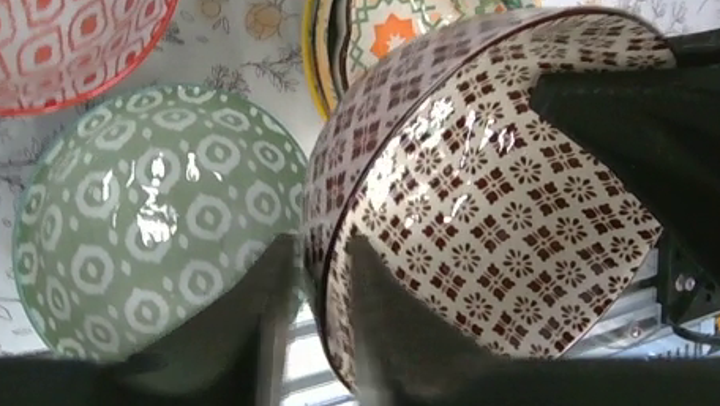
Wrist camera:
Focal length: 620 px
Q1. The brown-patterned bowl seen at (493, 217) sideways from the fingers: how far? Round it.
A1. Right by 6 cm.

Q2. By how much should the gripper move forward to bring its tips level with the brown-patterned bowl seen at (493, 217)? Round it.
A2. 4 cm.

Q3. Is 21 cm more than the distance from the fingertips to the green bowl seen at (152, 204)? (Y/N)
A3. Y.

